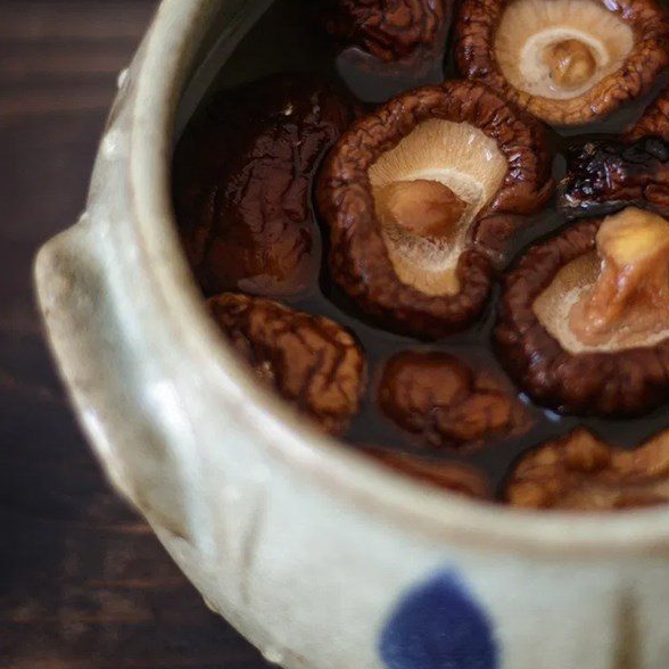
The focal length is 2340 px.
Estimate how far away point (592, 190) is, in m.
0.42
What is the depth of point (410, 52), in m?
0.44
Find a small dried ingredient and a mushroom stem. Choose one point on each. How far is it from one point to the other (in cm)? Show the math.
Small dried ingredient: pixel (625, 472), depth ≈ 39.3 cm
Mushroom stem: pixel (629, 278), depth ≈ 40.0 cm
Offset across the image ≈ 3.2 cm
Depth offset = 40.0 − 39.3 = 0.7 cm
Straight-line distance = √(offset across the image² + depth offset²) = √(3.2² + 0.7²) = 3.3 cm
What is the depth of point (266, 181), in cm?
41.7
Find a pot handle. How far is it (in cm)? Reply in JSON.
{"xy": [117, 383], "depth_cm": 38.1}
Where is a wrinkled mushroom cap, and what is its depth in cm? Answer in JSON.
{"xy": [621, 339], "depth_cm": 40.5}
